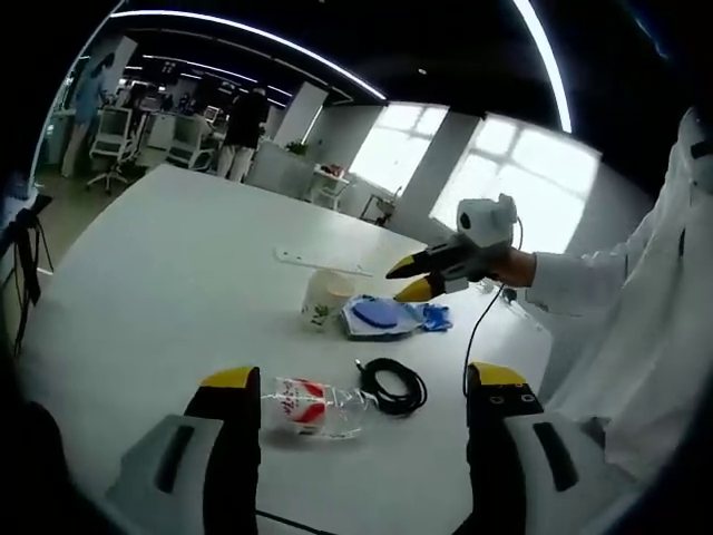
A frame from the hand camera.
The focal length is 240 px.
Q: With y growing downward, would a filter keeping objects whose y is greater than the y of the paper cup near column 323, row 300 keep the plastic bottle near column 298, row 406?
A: Yes.
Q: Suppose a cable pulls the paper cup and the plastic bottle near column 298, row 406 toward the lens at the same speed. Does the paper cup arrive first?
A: No.
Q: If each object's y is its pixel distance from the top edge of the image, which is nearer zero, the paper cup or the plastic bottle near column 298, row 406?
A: The paper cup.
